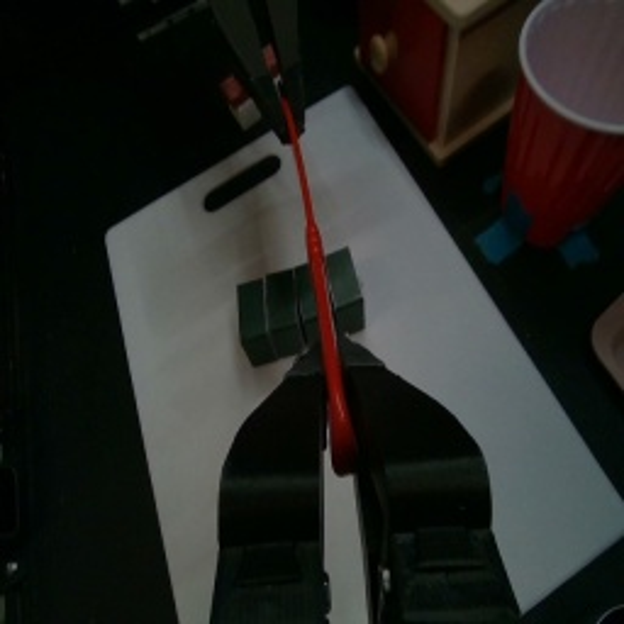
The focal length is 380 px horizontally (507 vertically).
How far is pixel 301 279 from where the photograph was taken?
27.2 centimetres

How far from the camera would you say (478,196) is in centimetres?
31.8

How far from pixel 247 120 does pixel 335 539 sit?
11.66 inches

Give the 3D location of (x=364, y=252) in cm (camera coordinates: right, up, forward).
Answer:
(4.4, 3.7, 31.3)

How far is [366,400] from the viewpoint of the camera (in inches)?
3.74

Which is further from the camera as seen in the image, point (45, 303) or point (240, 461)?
point (45, 303)

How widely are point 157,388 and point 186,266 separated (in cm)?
8.4

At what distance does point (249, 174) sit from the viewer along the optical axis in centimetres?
36.1

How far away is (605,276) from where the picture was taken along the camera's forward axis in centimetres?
27.9

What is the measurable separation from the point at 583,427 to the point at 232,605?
0.26m

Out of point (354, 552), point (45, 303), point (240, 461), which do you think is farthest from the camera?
point (45, 303)

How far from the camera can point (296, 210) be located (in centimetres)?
33.9

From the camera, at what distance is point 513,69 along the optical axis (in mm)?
310

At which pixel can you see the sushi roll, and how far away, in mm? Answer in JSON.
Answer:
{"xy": [303, 303], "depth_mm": 266}

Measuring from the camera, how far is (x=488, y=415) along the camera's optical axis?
0.25 metres

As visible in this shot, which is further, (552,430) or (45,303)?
(45,303)

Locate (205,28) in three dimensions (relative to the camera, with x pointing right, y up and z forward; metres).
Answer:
(-0.126, 0.257, 0.457)

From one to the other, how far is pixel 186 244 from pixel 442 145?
0.23m
